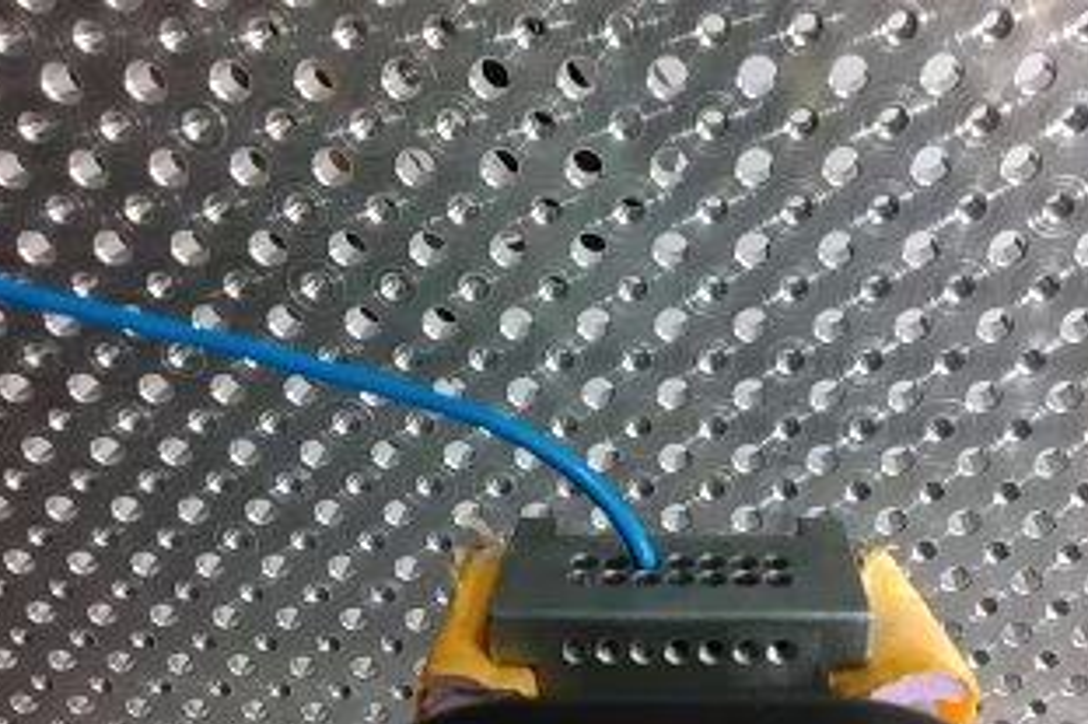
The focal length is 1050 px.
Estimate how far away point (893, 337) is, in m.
0.266
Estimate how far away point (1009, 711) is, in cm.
33.1
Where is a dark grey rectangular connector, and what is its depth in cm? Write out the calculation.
Position in the image: (736, 620)
Edges: (495, 608), (865, 608)
Apparent span = 865 − 495 = 370 px
Actual span ≈ 4.3 cm
Depth = focal length × actual span / apparent span = 1050 × 4.3 / 370 = 12.2 cm
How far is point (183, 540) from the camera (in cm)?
31.4
